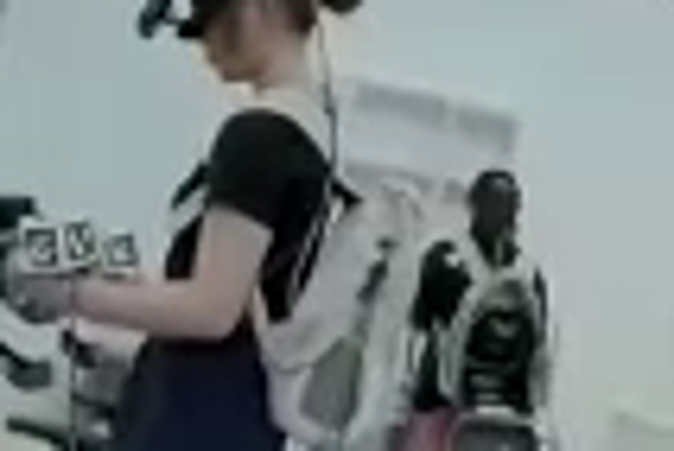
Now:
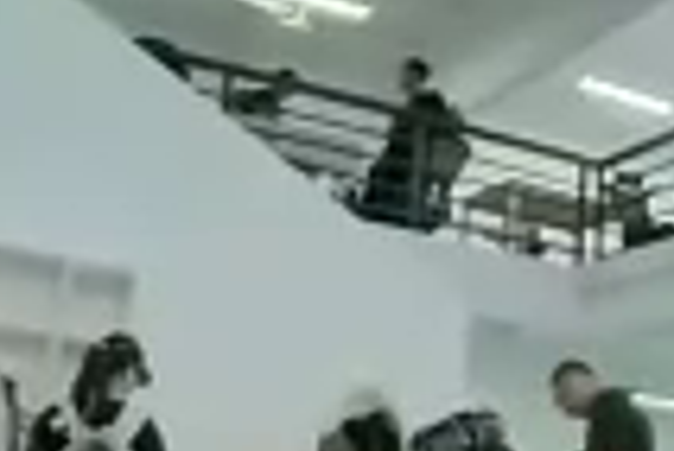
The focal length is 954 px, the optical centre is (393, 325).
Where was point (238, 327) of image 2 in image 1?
[620, 182]
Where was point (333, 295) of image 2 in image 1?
out of view
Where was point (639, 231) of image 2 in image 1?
out of view
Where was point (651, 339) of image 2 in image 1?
out of view
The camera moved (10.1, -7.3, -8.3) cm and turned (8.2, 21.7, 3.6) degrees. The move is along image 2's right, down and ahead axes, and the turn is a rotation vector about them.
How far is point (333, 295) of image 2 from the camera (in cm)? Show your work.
In image 1: out of view, so can't triangulate
Depth by eye ≈ 535.0 cm
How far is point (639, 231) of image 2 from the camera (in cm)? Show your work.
In image 1: out of view, so can't triangulate
Depth by eye ≈ 743.7 cm
